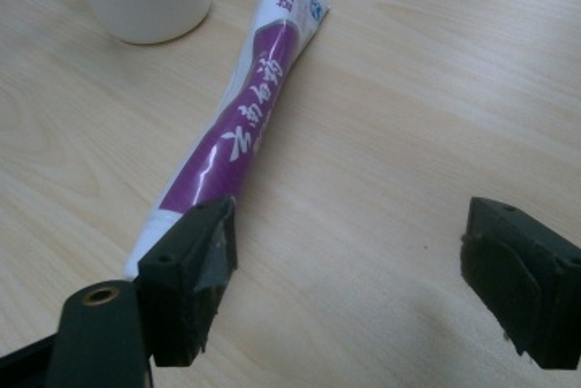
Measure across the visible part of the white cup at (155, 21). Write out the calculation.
Physical size ~ 5.6 cm
Edges: (102, 21), (199, 21)
Apparent size = 199 - 102 = 97 px
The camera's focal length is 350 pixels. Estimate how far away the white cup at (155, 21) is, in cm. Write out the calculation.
Distance from the camera = focal length * physical size / apparent size = 350 * 5.6 / 97 = 20.2 cm
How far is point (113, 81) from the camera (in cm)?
20.1
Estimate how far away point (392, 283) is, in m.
0.13
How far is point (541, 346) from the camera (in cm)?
6.9
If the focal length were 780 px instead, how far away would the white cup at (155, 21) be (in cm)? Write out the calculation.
Distance from the camera = focal length * physical size / apparent size = 780 * 5.6 / 97 = 45.0 cm
